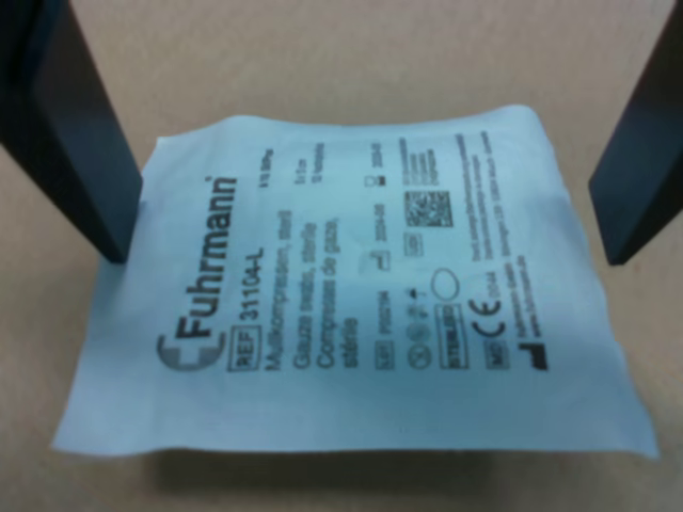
(1) Quick check: how far is point (418, 376) from the cotton packet located at (352, 309) in millimeters? No need to be exact.
Solution: Roughly 14 millimeters.
(2) Okay, point (383, 126) versus the cotton packet located at (352, 309): which one's closer to the camera?
Solution: The cotton packet located at (352, 309) is the nearer one.
(3) How far does point (98, 222) lie from the point of view of this shot in millimeters? No need to be exact.
Solution: The camera is 102 millimeters from point (98, 222).
